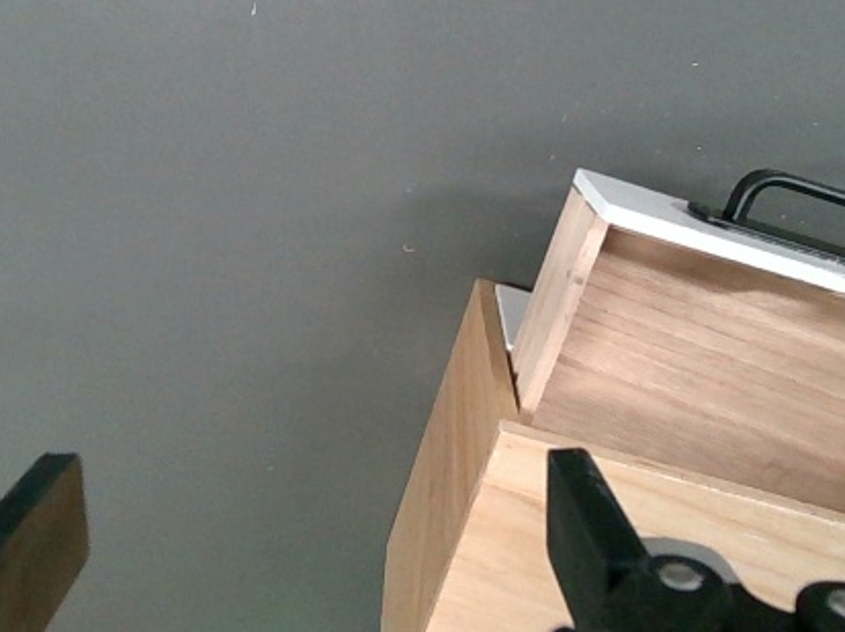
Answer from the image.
Seen from the wrist camera, the handle at pixel (755, 183) is offset from the fingertips by 21.1 cm right.
Viewed through the wrist-mounted camera, the handle at pixel (755, 183) is displaced vertically from the gripper's boresight by 5.1 cm up.
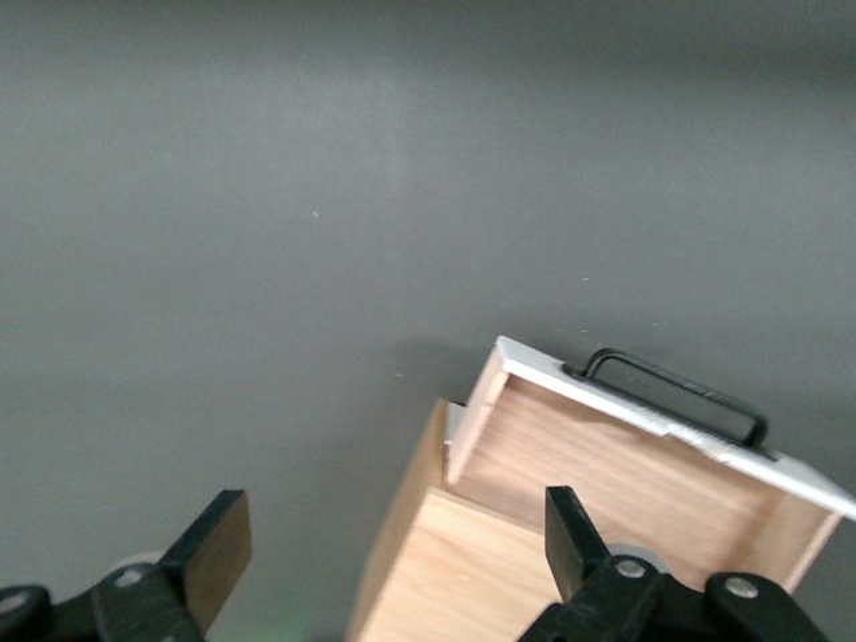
Seen from the wrist camera, the handle at pixel (759, 428) is offset from the fingertips by 30.4 cm right.
